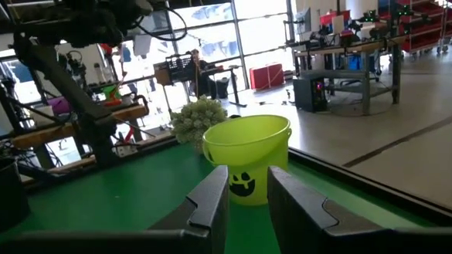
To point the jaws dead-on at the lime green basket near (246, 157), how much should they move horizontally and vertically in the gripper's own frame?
right 1.2 centimetres / down 8.4 centimetres
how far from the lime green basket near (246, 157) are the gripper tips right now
22.0 centimetres
